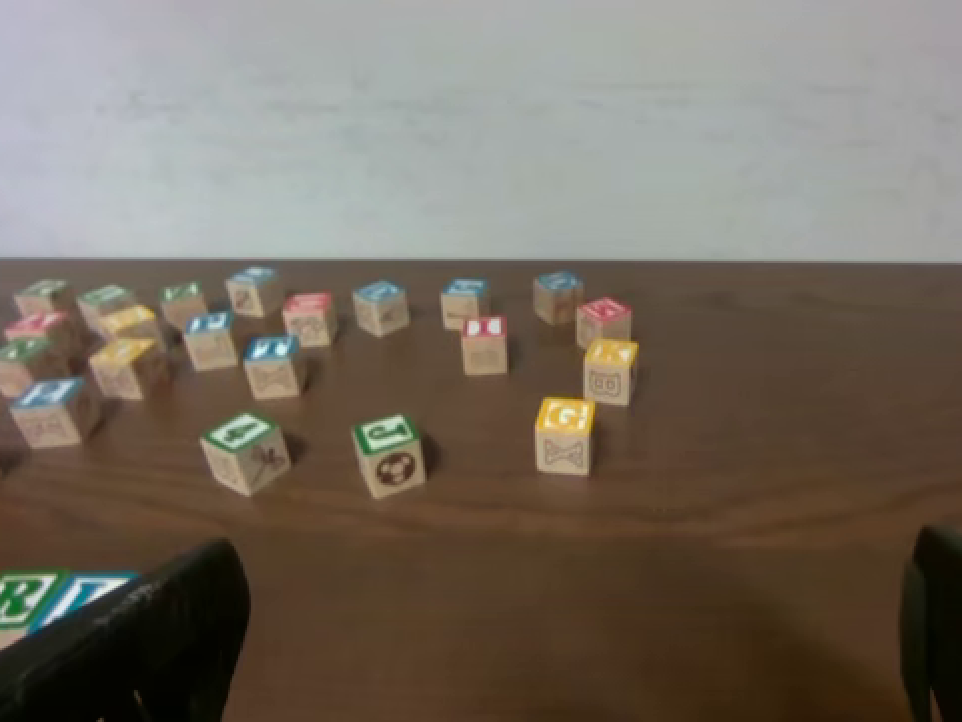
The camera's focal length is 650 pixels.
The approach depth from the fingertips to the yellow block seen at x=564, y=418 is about 0.24 m.
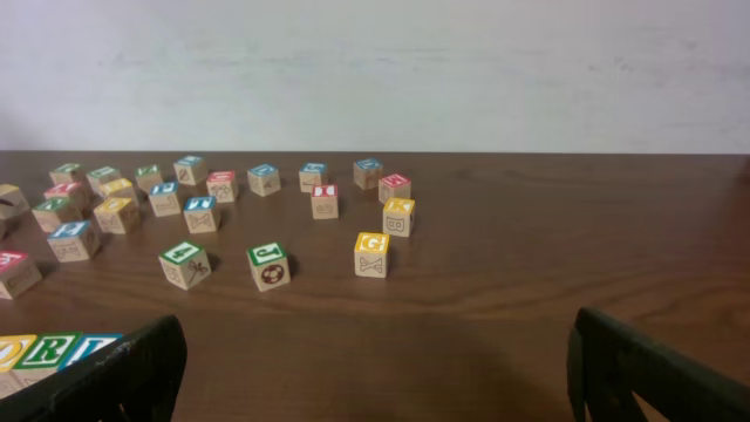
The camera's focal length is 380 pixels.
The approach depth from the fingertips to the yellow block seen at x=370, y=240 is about 0.24 m.
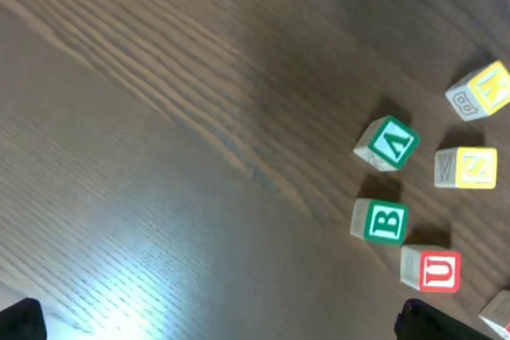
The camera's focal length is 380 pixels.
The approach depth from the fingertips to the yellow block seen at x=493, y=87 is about 0.21 m.
